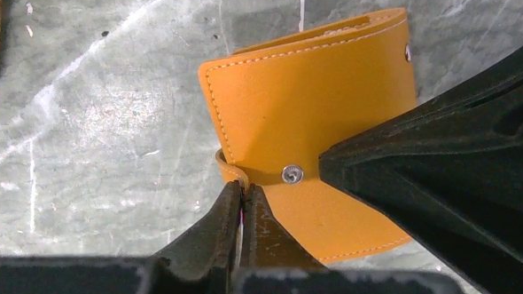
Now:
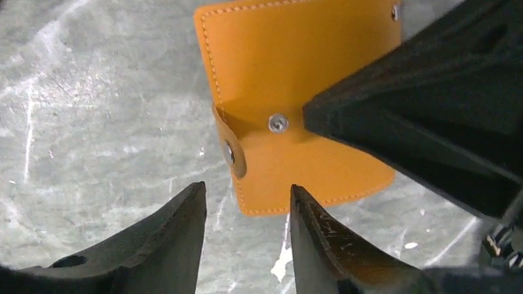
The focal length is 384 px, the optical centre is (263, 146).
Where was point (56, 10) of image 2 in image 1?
[50, 75]
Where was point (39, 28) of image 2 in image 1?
[36, 92]
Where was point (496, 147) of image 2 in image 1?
moved
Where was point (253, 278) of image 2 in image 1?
out of view
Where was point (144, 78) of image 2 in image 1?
[135, 136]
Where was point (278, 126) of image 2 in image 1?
moved
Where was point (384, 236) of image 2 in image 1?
hidden
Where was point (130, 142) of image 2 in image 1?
[127, 196]
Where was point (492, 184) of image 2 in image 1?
moved
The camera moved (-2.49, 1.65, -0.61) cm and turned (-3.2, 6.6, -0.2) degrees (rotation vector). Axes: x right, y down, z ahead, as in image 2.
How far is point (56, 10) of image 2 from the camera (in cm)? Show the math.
Same point in image 1: (50, 75)
Lens distortion: small
With the camera's turn undone = (50, 75) rotated by (3.2, -6.6, 0.2) degrees = (-15, 45)
Parallax in x = -15 − 56 = -71 px
Pixels from centre = -15 − 263 = -278 px
Depth = (focal length × move right − pixels from centre × move ahead) / parallax = (384 × (-2.49) − (-278) × (-0.61)) / (-71) = (-956.16 − 169.58) / (-71) = -1125.74 / (-71) = 15.9 cm
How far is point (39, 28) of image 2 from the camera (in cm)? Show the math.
Same point in image 1: (36, 92)
Lens distortion: small
With the camera's turn undone = (36, 92) rotated by (3.2, -6.6, 0.2) degrees = (-31, 64)
Parallax in x = -31 − 39 = -70 px
Pixels from centre = -31 − 263 = -294 px
Depth = (focal length × move right − pixels from centre × move ahead) / parallax = (384 × (-2.49) − (-294) × (-0.61)) / (-70) = (-956.16 − 179.34) / (-70) = -1135.5 / (-70) = 16.2 cm
